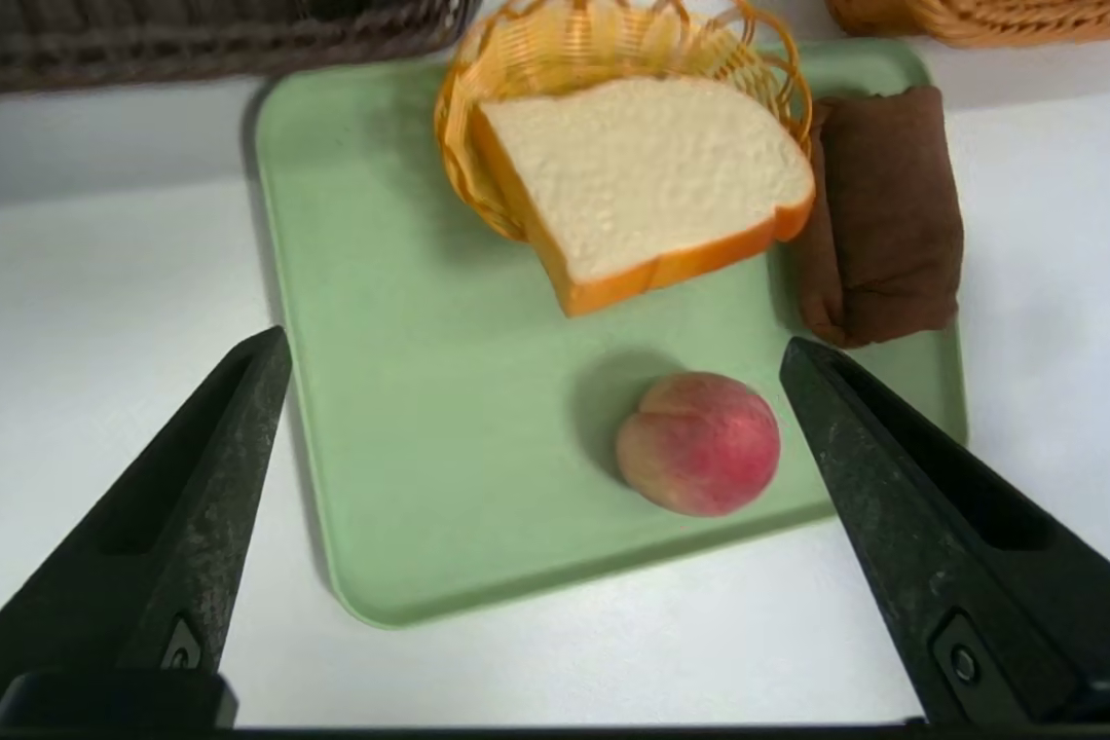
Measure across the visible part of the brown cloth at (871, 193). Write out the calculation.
True size ≈ 12.3 cm
Opposite edges: (859, 98), (890, 339)
Size in pixels = √((890 - 859)² + (339 - 98)²) = 243 px
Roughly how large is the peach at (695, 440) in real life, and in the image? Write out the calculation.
True size ≈ 6.8 cm
Opposite edges: (641, 401), (762, 489)
Size in pixels = √((762 - 641)² + (489 - 401)²) = 150 px
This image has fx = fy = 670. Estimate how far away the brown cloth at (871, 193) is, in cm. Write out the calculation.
Depth = focal length × true size / size in pixels = 670 × 12.3 / 243 = 33.9 cm
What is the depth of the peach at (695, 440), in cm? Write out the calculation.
Depth = focal length × true size / size in pixels = 670 × 6.8 / 150 = 30.4 cm
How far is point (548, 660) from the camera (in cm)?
35.4
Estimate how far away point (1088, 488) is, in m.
0.437
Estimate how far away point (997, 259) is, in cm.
41.7
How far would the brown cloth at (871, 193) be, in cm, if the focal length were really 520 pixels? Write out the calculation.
Depth = focal length × true size / size in pixels = 520 × 12.3 / 243 = 26.3 cm
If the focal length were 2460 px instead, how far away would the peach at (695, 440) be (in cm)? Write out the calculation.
Depth = focal length × true size / size in pixels = 2460 × 6.8 / 150 = 111.5 cm
